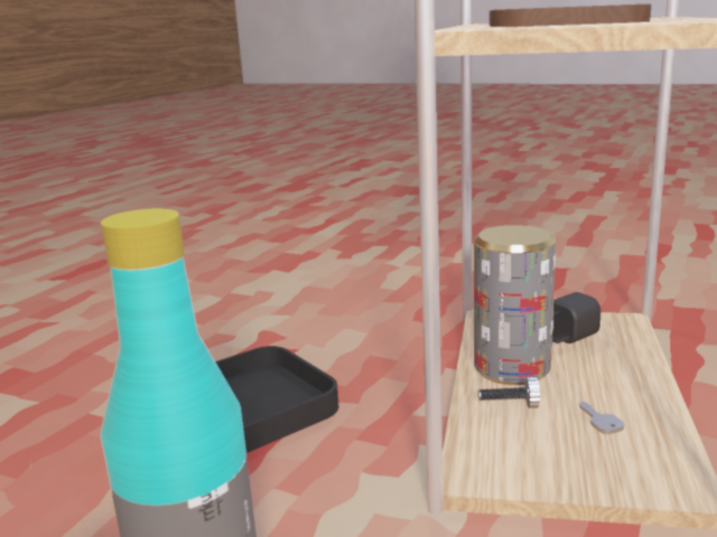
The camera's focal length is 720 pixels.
**Question:** Now determine: the spot at x=128, y=500 or the bolt at pixel x=514, y=393, which is farther from the camera?
**Answer:** the bolt at pixel x=514, y=393

**Question:** Please report the distance between the lens and the tray at pixel x=570, y=16.
**Answer:** 41.6 centimetres

**Question:** What's the z-distance of the spot at x=197, y=278 from the camera?
**Answer:** 93.2 centimetres

**Question:** At what distance from the camera does the bottle at pixel x=168, y=396 appear?
**Answer:** 30.0 centimetres

